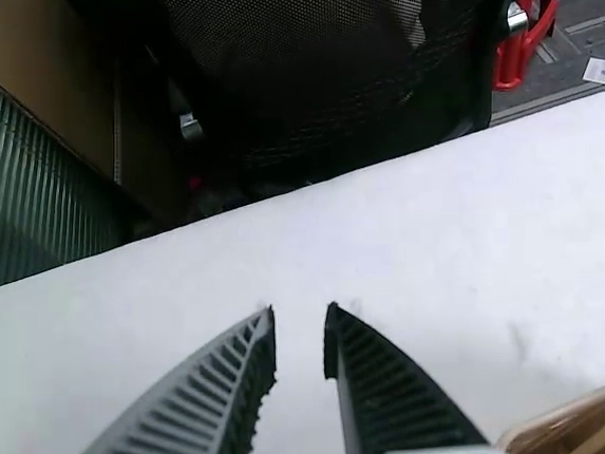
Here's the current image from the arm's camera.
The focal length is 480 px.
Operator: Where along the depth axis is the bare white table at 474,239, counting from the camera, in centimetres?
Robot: Somewhere near 35cm.
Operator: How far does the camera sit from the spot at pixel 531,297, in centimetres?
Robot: The depth is 33cm.
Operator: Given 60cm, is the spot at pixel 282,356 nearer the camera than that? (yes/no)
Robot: yes
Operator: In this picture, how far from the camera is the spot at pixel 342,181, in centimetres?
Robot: 39cm from the camera.
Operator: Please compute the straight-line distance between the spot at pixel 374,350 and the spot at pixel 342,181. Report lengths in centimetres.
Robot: approx 29cm
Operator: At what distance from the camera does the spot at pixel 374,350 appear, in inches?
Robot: It's about 4in away.
